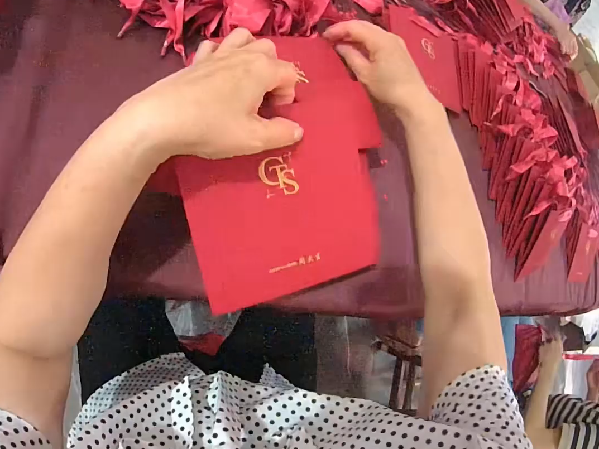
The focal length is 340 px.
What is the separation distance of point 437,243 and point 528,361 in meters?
0.782

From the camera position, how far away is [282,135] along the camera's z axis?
21.8cm

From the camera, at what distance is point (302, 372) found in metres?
1.128

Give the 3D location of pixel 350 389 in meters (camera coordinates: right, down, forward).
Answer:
(0.204, 0.645, 1.219)

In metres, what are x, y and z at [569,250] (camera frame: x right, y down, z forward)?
(0.641, 0.061, 0.621)

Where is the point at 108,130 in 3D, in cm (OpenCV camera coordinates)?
(-10.0, -4.9, 15.4)

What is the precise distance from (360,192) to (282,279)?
10.6 cm

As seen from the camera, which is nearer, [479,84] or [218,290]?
[218,290]

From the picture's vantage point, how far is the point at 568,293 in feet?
1.965

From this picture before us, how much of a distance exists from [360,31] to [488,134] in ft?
0.940

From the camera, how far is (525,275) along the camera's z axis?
51.5 centimetres

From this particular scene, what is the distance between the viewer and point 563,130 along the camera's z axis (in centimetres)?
52.5

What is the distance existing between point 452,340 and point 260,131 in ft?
0.742

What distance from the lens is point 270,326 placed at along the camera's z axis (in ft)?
3.485

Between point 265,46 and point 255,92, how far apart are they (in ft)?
0.196

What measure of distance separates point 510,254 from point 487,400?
1.139 feet

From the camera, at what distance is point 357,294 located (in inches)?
13.33

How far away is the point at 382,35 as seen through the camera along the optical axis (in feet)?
0.998

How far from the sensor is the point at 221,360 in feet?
3.348
